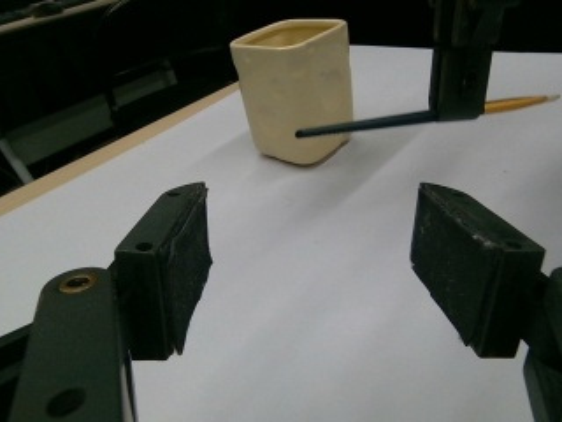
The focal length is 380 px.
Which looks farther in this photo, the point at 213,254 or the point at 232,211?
the point at 232,211

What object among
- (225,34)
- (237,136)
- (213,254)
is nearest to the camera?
(213,254)

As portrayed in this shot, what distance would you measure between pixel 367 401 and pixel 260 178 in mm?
223

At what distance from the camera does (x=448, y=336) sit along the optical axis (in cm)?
19.6

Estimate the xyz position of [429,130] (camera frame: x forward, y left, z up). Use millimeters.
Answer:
(370, -145, 78)

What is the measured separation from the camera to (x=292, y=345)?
20.9cm

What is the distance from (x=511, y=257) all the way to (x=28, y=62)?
1946 millimetres

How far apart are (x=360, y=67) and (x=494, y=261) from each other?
1.757ft

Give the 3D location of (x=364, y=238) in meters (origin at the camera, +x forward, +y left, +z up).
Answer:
(0.266, -0.058, -0.019)

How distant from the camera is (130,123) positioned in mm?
1164

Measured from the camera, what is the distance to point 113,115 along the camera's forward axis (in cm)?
107.7

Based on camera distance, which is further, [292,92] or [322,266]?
[292,92]

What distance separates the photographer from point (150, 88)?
1737 mm

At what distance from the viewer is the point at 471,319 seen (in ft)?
0.270

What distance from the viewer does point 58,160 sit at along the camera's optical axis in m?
1.624

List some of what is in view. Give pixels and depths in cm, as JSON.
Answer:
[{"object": "cup", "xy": [294, 87], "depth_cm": 30.2}, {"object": "pencil", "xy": [364, 123], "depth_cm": 22.8}]

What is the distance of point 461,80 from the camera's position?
0.644ft

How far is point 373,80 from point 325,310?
0.381m
